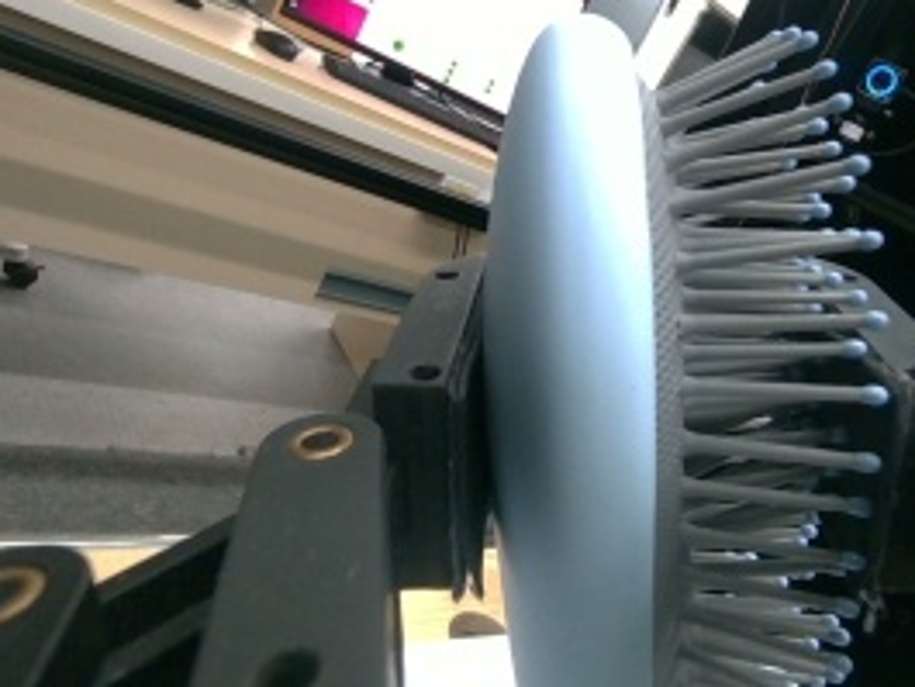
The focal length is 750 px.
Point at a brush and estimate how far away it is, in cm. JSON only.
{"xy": [678, 315], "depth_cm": 8.6}
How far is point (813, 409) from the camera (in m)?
0.085
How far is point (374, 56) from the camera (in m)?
1.653
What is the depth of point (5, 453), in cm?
122.9
